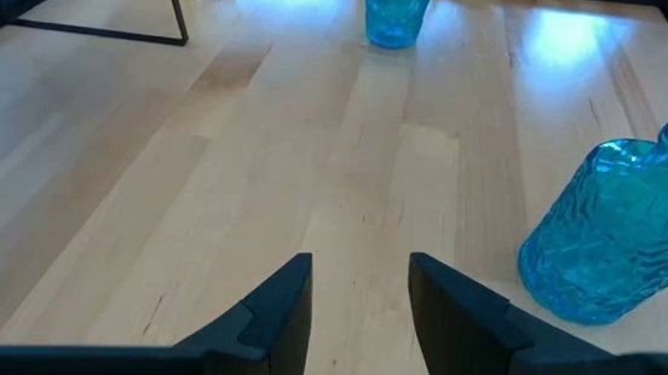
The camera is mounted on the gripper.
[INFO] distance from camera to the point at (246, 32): 409 mm
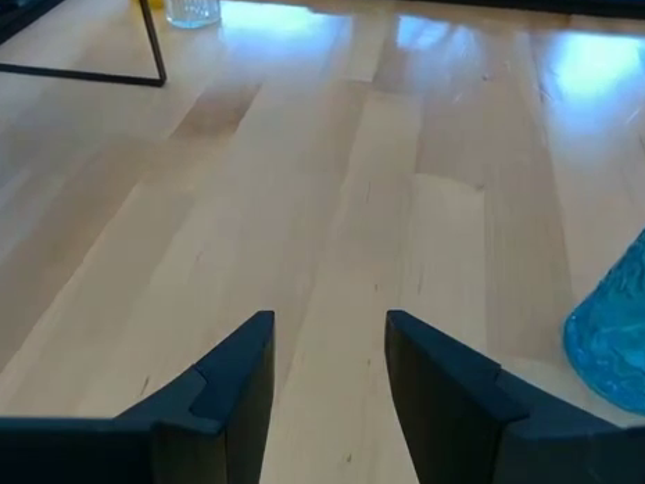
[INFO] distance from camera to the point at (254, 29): 456 mm
